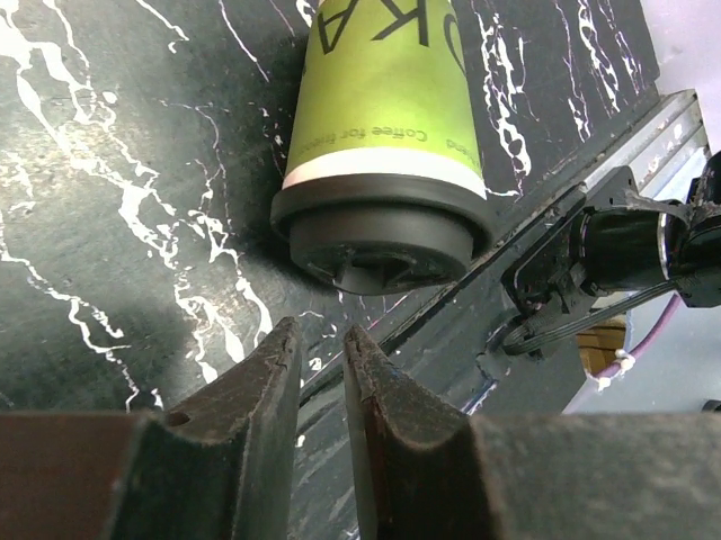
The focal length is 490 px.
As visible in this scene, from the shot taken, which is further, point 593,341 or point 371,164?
point 593,341

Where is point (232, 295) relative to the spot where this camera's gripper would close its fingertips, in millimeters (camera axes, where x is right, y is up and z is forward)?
(-42, 8, 57)

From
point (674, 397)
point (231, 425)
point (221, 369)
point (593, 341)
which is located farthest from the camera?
point (674, 397)

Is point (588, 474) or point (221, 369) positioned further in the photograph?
point (221, 369)

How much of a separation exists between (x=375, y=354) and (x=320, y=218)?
2.83 inches

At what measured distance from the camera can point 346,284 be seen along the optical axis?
0.216m

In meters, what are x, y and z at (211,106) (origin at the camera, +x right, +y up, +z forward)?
(-0.064, 0.070, 0.205)

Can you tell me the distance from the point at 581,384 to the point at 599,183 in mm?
164

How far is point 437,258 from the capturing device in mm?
180

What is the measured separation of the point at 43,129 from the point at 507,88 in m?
0.285

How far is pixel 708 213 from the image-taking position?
29.0 cm

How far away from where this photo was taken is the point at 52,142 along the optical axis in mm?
166

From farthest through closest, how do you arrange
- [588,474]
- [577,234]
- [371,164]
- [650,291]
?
[577,234], [650,291], [371,164], [588,474]

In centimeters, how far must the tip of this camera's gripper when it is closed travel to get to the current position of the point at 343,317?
9.3

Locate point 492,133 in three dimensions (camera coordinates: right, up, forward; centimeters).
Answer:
(8.6, 9.0, 32.7)

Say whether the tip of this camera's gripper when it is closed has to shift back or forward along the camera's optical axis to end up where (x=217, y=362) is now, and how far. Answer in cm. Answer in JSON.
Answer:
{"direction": "forward", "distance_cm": 5.1}

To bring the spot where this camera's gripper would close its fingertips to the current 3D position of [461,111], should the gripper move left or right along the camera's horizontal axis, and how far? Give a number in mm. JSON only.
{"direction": "right", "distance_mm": 50}

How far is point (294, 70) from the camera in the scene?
0.232m

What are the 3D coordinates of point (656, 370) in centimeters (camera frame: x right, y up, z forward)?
(27.0, -9.2, 46.0)

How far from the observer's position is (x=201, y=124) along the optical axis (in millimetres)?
201

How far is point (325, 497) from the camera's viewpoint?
0.233 meters

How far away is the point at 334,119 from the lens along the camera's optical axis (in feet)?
0.571

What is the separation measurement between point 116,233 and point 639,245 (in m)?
0.313

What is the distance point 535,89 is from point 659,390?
0.302 meters

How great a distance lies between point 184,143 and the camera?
0.644ft

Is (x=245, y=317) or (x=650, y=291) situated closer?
(x=245, y=317)

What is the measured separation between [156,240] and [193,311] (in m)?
0.032
